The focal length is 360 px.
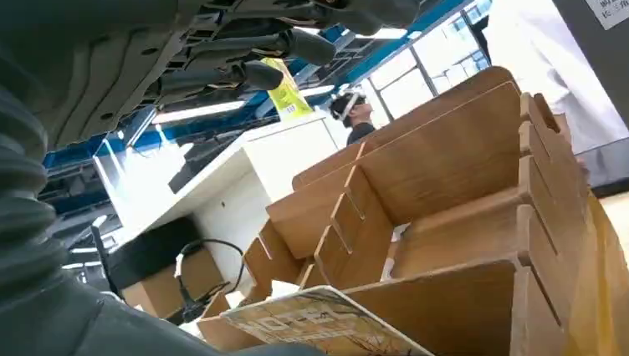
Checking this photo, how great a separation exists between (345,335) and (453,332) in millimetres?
41

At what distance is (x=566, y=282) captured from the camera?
11.2 cm

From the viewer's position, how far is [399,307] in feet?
0.41

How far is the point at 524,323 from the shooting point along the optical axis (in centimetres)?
8.3

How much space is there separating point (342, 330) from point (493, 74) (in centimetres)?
15.9

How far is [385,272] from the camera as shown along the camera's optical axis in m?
0.21

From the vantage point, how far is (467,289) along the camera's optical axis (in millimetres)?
109

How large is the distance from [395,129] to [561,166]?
0.330ft

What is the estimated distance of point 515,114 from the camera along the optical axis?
0.17 meters

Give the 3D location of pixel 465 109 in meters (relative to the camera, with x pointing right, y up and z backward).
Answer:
(0.078, 0.036, -0.185)

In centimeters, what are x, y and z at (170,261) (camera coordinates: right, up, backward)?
(-40.7, -23.8, -102.3)

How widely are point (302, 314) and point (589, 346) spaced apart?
0.09 m

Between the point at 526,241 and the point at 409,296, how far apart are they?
0.04 metres

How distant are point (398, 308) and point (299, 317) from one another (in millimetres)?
42

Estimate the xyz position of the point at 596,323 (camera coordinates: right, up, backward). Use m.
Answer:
(0.095, -0.049, -0.118)

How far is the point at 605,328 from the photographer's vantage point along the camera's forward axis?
0.402 feet

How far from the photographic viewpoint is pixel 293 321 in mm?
104

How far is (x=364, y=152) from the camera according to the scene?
0.783 feet
